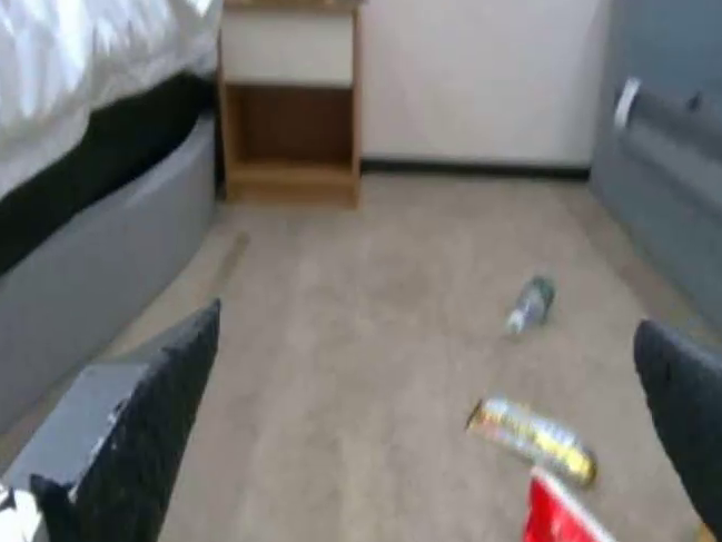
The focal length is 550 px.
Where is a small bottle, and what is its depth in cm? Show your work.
Pixel: (538, 293)
Endpoints: (519, 333), (546, 278)
Size in pixels = √((546 - 519)² + (333 - 278)²) = 61 px
Actual size ≈ 11.8 cm
Distance = focal length · actual size / size in pixels = 550 · 11.8 / 61 = 106.4 cm
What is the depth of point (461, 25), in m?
1.804
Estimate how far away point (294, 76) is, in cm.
154.0
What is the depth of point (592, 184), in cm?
190.1
